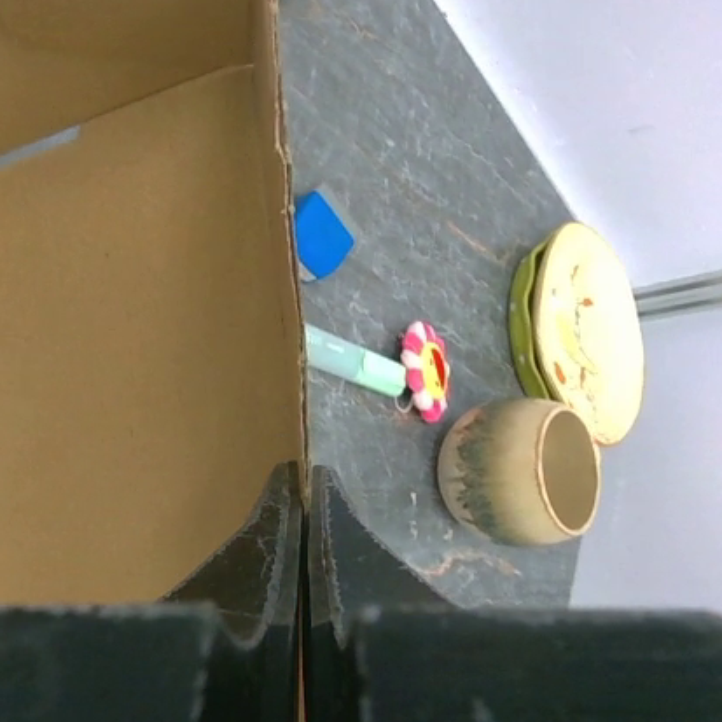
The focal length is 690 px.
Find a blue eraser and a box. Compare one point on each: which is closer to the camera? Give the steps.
Blue eraser: pixel (324, 240), depth ≈ 41.1 cm
Box: pixel (32, 336), depth ≈ 18.3 cm
Depths: 18.3 < 41.1
Closer: box
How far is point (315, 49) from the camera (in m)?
0.457
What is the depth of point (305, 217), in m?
0.402
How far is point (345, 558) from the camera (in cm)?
9.2
